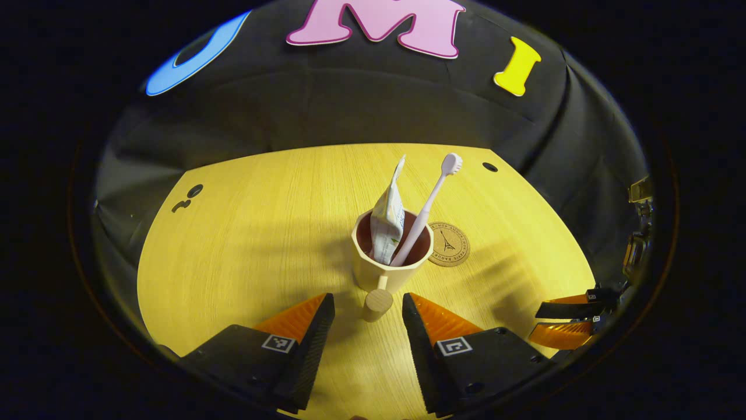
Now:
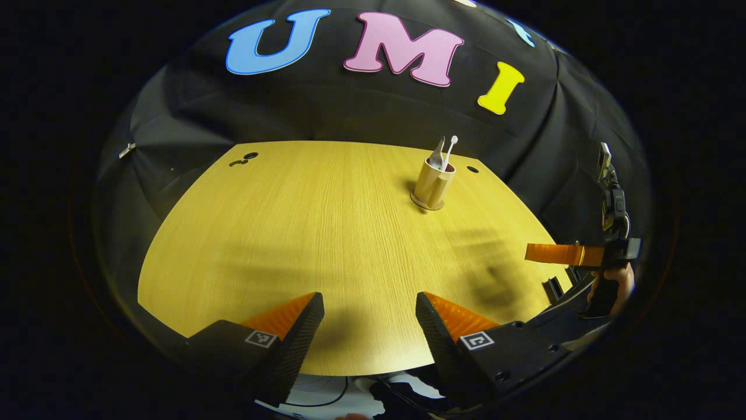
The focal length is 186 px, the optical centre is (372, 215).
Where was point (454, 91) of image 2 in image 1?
[463, 65]
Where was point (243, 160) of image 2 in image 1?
[186, 201]
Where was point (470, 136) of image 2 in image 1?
[483, 123]
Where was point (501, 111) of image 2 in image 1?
[520, 92]
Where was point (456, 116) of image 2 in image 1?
[466, 98]
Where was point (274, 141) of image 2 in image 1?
[223, 162]
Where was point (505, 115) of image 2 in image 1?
[524, 96]
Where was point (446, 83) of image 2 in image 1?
[453, 54]
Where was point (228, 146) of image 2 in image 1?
[176, 178]
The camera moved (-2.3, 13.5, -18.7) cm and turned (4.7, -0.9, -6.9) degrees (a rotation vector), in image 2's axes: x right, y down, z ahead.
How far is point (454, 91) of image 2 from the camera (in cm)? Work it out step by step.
Match in image 1: (463, 65)
Lens distortion: too large to triangulate
Estimated depth ≈ 46.1 cm
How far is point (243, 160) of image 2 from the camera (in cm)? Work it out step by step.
Match in image 1: (186, 201)
Lens distortion: too large to triangulate
Estimated depth ≈ 49.6 cm
